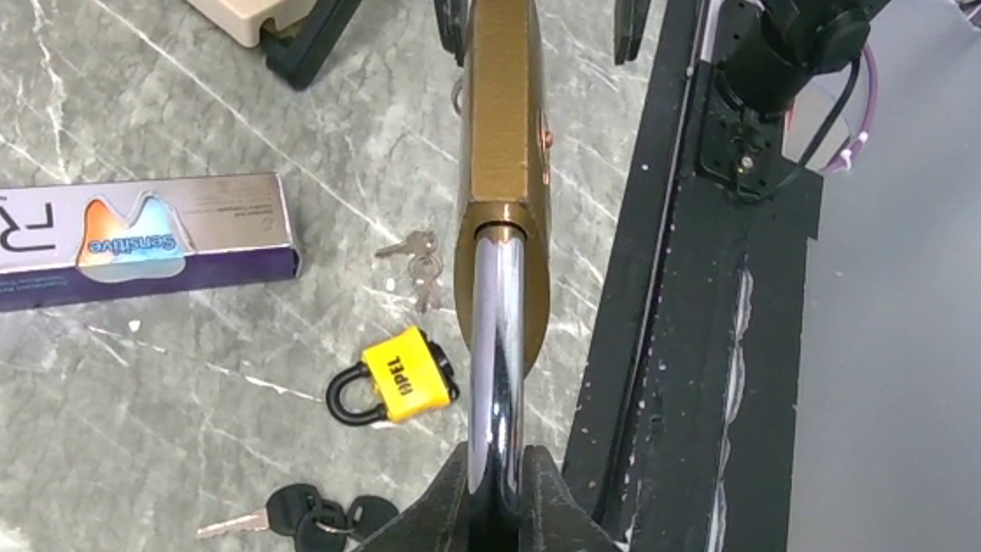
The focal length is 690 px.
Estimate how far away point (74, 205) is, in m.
0.343
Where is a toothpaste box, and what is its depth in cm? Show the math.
Pixel: (58, 244)
Edge pixels: (134, 183), (140, 295)
Apparent span = sqrt((140 - 134)^2 + (295 - 183)^2) = 112 px
Real span: about 5.9 cm
Depth = focal length * real span / apparent span = 690 * 5.9 / 112 = 36.3 cm
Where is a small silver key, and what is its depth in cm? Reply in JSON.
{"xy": [421, 242], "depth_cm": 43.9}
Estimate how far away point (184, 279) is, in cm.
37.3
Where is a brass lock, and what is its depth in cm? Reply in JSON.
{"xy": [507, 139], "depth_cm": 10.6}
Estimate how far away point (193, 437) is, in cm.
36.2
